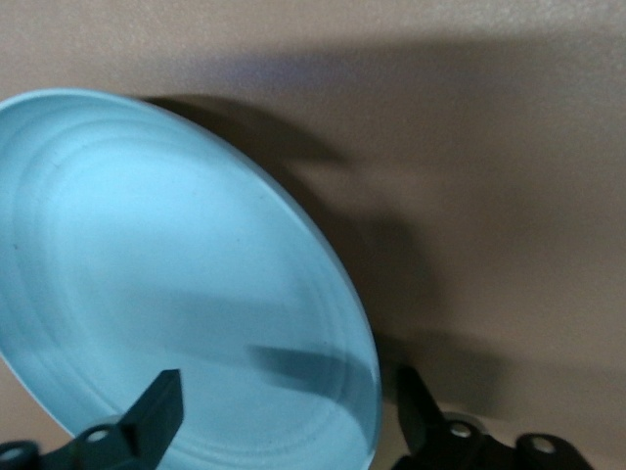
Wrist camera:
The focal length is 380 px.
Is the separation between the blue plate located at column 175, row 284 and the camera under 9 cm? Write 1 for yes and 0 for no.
0

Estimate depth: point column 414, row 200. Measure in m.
0.119 m.

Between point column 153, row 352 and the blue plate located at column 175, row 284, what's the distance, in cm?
5.0 cm.

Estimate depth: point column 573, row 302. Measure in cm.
11.4 cm.

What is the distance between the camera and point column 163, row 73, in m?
0.129 m.

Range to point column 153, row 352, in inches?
7.5 in.

